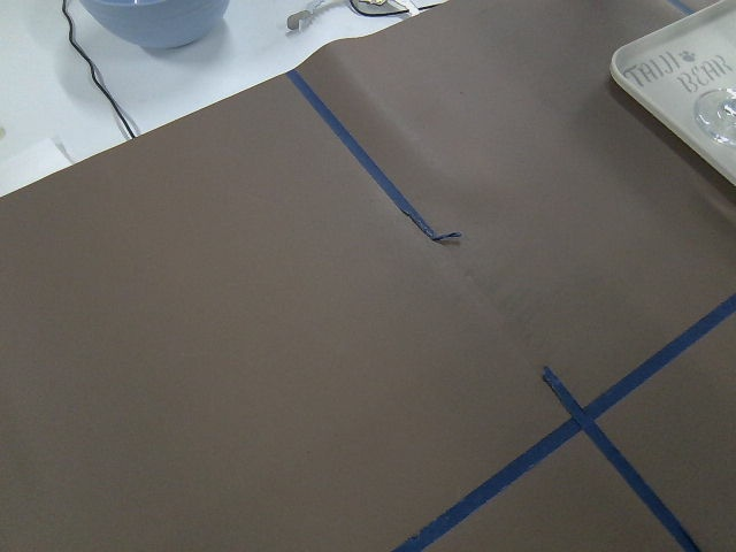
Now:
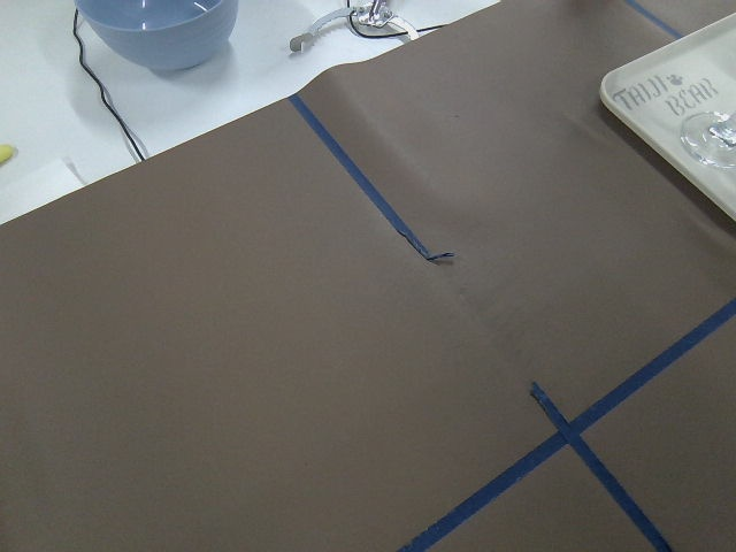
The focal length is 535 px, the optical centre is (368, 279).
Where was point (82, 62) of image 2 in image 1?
[72, 41]
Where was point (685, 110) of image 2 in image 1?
[698, 88]
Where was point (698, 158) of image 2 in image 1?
[713, 136]
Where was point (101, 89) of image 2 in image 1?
[92, 68]
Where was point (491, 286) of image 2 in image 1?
[500, 268]
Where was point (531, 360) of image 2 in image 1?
[543, 344]
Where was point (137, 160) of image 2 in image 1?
[128, 138]
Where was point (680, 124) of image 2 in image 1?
[693, 102]
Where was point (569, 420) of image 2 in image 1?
[583, 405]
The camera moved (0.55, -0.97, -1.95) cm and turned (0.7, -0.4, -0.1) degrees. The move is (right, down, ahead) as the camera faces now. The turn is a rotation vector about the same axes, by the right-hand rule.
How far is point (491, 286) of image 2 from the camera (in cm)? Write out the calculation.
In image 1: (500, 268)
Lens distortion: small
With the camera's turn undone = (500, 268) rotated by (-0.7, 0.4, 0.1) degrees = (504, 275)
Disparity in x = 504 - 491 = 13 px
Pixels from centre = 504 - 368 = 136 px
Depth = (focal length * move right - pixels from centre * move ahead) / disparity = (535 * 0.55 - 136 * (-1.95)) / 13 = (294.25 - (-265.2)) / 13 = 559.45 / 13 = 43.0 cm
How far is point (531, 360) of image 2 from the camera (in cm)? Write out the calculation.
In image 1: (543, 344)
Lens distortion: small
With the camera's turn undone = (543, 344) rotated by (-0.7, 0.4, 0.1) degrees = (547, 351)
Disparity in x = 547 - 531 = 16 px
Pixels from centre = 547 - 368 = 179 px
Depth = (focal length * move right - pixels from centre * move ahead) / disparity = (535 * 0.55 - 179 * (-1.95)) / 16 = (294.25 - (-349.05)) / 16 = 643.3 / 16 = 40.2 cm
